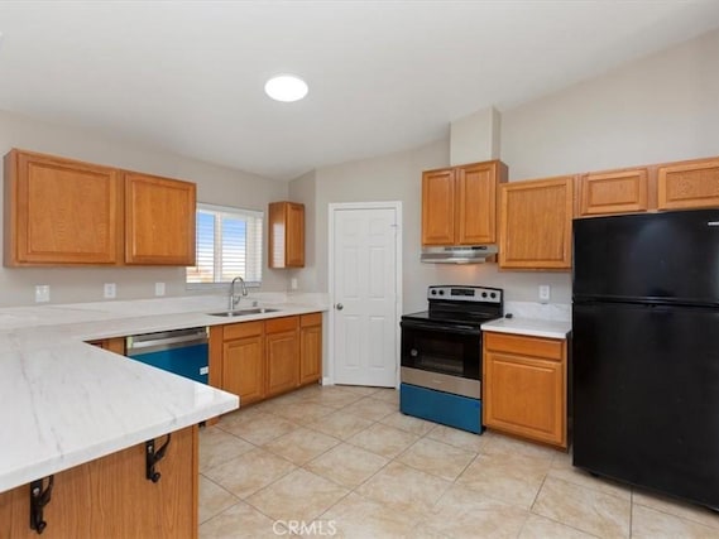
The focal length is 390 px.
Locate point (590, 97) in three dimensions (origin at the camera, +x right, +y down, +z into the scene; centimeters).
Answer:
(183, -136, 310)

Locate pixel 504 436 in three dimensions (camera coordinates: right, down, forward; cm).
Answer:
(111, 128, 300)

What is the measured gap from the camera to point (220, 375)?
3.29 meters

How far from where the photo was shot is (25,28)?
205 centimetres

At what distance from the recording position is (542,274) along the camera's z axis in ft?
10.8

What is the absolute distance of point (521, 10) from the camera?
7.44ft

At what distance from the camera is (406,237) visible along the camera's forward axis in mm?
4085

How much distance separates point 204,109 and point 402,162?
1.98m

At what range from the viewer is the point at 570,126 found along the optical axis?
319 cm

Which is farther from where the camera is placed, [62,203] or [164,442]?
[62,203]

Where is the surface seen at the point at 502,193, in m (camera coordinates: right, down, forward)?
(1.14, -0.61, 3.14)

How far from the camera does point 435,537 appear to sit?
1904 millimetres

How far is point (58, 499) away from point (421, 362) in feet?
8.72

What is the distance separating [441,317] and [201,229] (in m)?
2.48

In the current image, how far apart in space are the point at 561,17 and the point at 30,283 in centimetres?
390

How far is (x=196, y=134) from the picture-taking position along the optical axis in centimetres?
335

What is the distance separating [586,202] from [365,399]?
2.58m

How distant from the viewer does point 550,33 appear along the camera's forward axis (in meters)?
2.49

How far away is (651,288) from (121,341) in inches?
129

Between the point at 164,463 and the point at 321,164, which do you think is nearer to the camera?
the point at 164,463

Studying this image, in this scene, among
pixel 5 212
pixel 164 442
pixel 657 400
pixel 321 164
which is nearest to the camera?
pixel 164 442

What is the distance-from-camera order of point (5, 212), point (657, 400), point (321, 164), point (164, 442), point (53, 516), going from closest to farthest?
point (53, 516) < point (164, 442) < point (657, 400) < point (5, 212) < point (321, 164)

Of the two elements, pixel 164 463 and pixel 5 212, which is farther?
pixel 5 212
